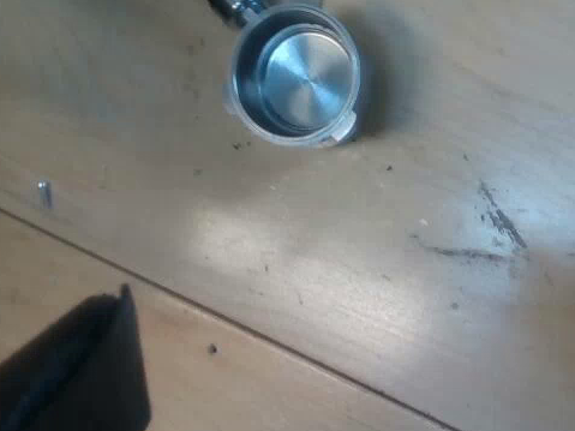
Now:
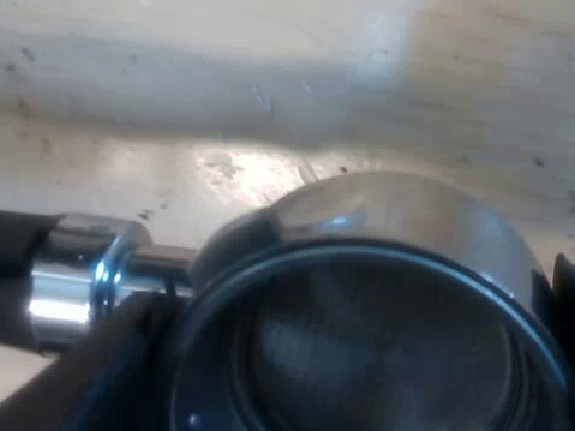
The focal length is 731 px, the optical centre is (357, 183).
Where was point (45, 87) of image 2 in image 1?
[209, 52]
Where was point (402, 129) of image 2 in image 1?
[395, 113]
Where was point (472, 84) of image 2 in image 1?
[439, 94]
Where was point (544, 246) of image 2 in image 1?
[460, 202]
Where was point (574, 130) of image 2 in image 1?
[491, 132]
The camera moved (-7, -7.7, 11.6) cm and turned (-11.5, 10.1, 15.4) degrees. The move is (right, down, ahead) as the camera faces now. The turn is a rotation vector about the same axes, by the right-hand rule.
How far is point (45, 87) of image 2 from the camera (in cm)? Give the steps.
In image 1: (209, 52)
Lens distortion: small
Without the rotation = (209, 52) rotated by (11.5, -10.1, -15.4) degrees = (2, -50)
Parallax in y = -50 - 87 = -137 px
Pixels from centre = -50 - 183 = -233 px
Depth = (focal length * move down - pixels from centre * move ahead) / parallax = (731 * (-7.7) - (-233) * 11.6) / (-137) = (-5628.7 - (-2702.8)) / (-137) = -2925.9 / (-137) = 21.4 cm
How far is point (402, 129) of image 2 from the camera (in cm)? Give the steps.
In image 1: (395, 113)
Lens distortion: small
Without the rotation = (395, 113) rotated by (11.5, -10.1, -15.4) degrees = (224, -30)
Parallax in x = 224 - 402 = -178 px
Pixels from centre = 224 - 357 = -133 px
Depth = (focal length * move right - pixels from centre * move ahead) / parallax = (731 * (-7) - (-133) * 11.6) / (-178) = (-5117 - (-1542.8)) / (-178) = -3574.2 / (-178) = 20.1 cm
